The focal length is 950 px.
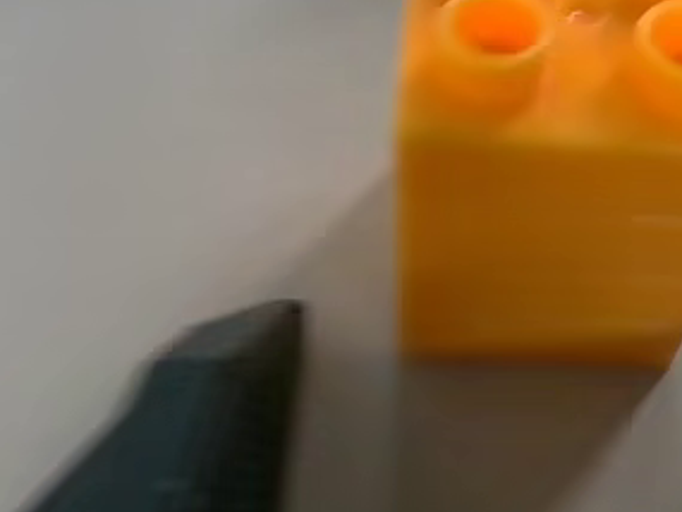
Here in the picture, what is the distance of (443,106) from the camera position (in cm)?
7.5

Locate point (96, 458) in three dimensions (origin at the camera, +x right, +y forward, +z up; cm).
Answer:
(-1.8, 7.3, -1.5)

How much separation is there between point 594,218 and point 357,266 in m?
0.037

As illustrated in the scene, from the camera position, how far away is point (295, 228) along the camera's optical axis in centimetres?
11.4

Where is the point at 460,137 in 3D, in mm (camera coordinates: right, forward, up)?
(9, 73, 9)

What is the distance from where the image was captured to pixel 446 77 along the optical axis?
0.074 meters

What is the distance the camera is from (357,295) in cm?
10.8

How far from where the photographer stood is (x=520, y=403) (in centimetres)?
9.9

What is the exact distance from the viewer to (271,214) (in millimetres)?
115

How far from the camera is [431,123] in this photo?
0.074m

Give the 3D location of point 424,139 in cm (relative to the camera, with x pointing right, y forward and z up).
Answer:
(0.7, 7.4, 0.9)

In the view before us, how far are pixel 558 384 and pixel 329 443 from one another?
0.025 meters

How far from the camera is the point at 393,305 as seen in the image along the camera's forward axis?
0.350ft

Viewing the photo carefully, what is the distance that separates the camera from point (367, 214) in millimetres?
114

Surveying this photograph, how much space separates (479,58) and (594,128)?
11 mm

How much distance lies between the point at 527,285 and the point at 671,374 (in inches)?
0.94
